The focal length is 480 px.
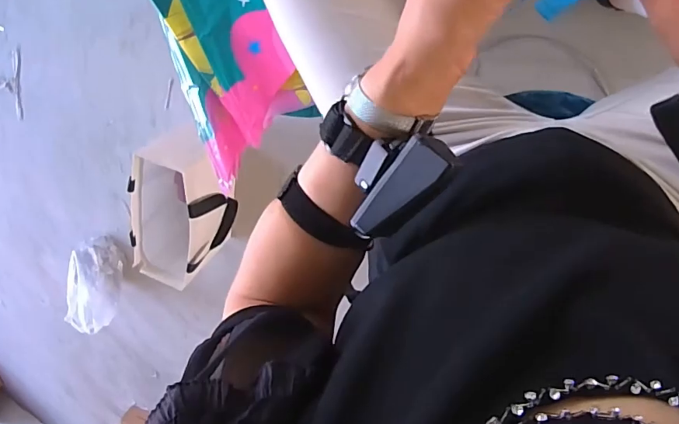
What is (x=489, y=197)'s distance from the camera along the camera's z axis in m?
0.356

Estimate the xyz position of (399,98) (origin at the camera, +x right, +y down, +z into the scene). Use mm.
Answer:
(34, -65, 269)

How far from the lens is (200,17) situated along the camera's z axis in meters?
0.765

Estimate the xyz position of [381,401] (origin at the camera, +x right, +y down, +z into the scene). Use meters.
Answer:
(0.016, 0.083, 0.198)

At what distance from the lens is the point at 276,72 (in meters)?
0.757

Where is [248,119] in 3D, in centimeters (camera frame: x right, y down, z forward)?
(-16.5, -16.1, 82.7)

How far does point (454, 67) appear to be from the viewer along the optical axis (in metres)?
0.270

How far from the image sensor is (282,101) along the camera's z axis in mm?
789

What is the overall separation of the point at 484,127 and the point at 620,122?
0.166 m

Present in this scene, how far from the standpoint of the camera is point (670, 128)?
27.5 cm

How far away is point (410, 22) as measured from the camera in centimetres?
25.1

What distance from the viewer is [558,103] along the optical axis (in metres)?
0.508

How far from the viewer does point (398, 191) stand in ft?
0.899
